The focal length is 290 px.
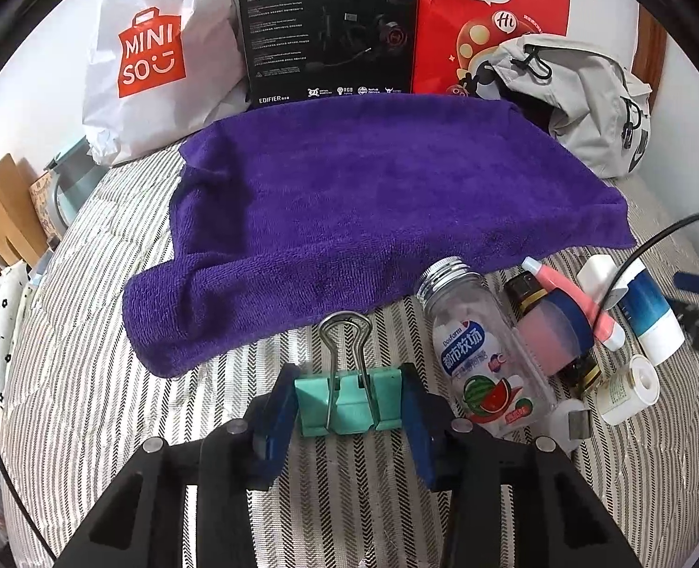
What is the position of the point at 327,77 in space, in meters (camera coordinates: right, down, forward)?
(-0.028, -0.262, 0.298)

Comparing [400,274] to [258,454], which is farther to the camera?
[400,274]

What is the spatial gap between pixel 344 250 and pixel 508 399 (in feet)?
0.287

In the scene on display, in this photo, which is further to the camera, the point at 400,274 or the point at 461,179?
the point at 461,179

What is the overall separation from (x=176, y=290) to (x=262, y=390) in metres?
0.059

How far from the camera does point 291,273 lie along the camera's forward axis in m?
0.119

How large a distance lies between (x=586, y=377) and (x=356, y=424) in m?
0.121

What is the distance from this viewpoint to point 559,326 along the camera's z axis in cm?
10.6

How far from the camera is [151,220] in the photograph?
201 mm

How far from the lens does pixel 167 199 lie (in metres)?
0.216

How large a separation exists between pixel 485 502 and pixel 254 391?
10.6cm

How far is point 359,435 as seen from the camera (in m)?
0.108

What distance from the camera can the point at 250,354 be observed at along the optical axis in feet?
0.430

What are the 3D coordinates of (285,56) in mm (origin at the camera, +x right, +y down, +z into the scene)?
(-77, -281, 266)

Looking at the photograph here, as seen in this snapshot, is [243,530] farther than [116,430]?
No

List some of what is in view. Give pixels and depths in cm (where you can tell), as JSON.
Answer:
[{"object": "white Miniso bag", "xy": [151, 61]}, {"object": "purple towel", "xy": [376, 207], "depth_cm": 18.5}, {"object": "teal binder clip", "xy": [348, 402], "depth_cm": 10.5}, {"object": "black box", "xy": [330, 38]}, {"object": "black cable", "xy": [657, 239]}, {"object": "pink jar", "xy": [550, 331], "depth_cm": 10.8}]

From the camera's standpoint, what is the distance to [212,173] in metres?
0.167

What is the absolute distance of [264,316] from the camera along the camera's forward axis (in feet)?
0.421
